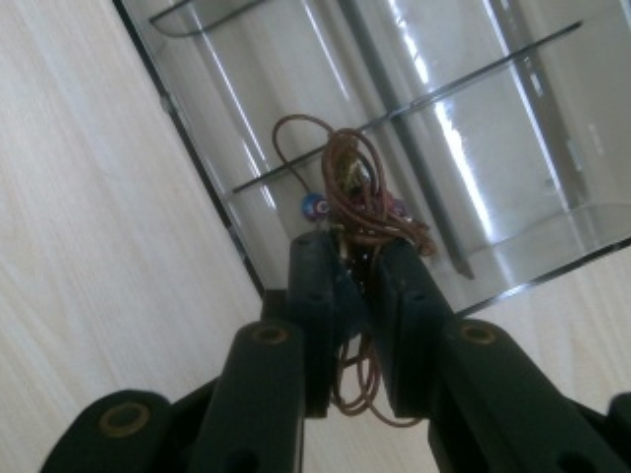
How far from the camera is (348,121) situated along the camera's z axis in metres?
0.161

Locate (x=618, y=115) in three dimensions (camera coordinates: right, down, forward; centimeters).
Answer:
(11.2, -4.5, 16.0)

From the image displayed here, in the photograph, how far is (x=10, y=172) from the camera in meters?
0.166

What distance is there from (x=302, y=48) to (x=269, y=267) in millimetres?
84

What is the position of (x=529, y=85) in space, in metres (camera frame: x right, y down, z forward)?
(0.079, -0.056, 0.159)

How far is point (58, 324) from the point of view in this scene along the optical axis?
0.178 m

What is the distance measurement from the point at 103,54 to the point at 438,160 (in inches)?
5.22

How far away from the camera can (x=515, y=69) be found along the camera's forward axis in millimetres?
157

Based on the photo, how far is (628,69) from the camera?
0.157 meters

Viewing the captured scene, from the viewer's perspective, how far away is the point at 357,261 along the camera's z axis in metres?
0.114

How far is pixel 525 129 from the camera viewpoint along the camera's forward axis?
16.1 cm

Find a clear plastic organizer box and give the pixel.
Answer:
[582,209]

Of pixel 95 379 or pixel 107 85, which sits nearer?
pixel 107 85

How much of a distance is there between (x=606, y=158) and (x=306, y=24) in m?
0.123

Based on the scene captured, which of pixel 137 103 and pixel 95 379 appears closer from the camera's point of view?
pixel 137 103

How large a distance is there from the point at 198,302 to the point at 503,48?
0.152m

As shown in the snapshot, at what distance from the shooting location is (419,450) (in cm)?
18.7
